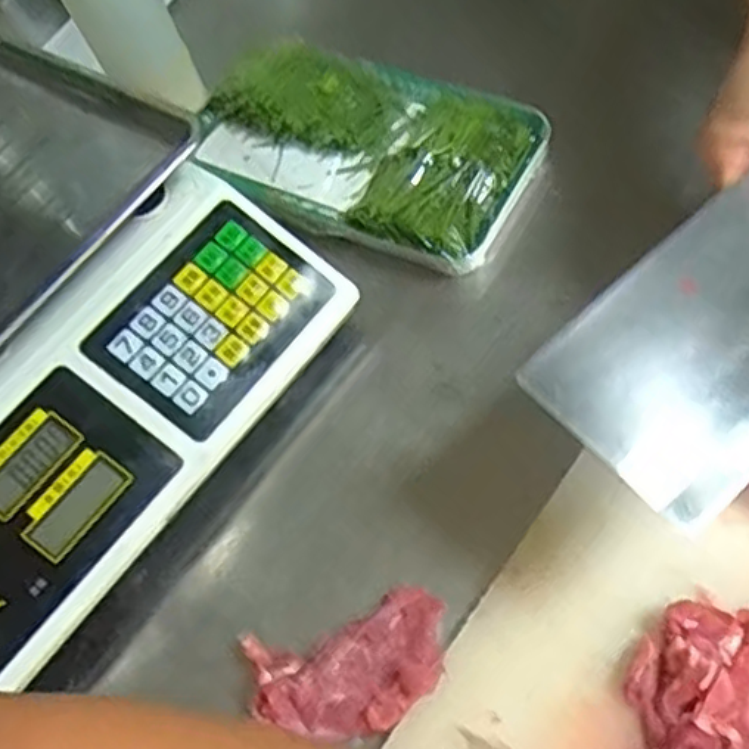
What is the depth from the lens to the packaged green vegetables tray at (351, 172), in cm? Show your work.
Opposite edges: (207, 103), (518, 199)
True span across the view ≈ 21.7 cm
Span in the image = √((518 − 207)² + (199 − 103)²) = 325 px
Focal length ≈ 860 px
Distance = focal length × true span / span in the image = 860 × 21.7 / 325 = 57.4 cm
